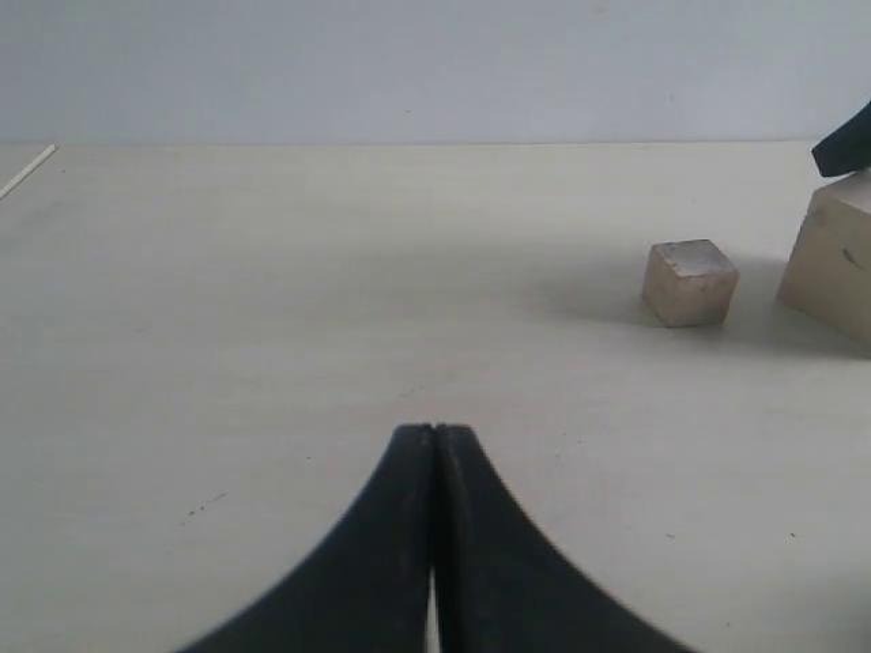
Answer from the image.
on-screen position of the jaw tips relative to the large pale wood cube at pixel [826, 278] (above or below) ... below
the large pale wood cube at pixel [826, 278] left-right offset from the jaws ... right 0.241 m
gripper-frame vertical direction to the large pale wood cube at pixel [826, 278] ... down
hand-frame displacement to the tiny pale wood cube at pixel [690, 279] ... right 0.154 m, down 0.062 m, forward 0.285 m
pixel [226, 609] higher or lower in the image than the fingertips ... lower
